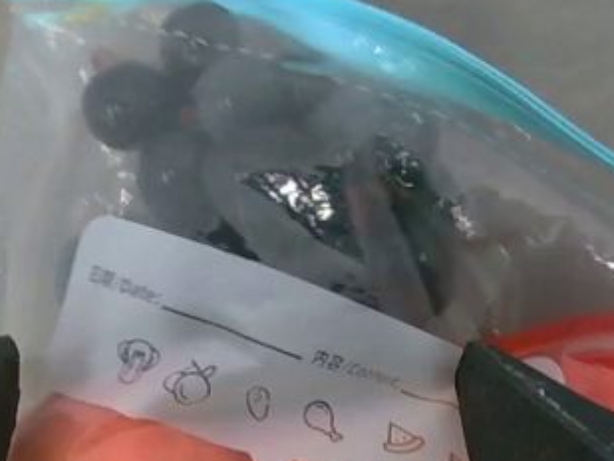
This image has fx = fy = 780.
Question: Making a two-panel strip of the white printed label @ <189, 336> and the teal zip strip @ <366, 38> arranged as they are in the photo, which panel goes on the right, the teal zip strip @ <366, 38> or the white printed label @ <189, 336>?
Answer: the teal zip strip

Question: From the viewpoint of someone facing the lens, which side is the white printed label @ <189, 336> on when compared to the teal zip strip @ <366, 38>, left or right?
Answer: right

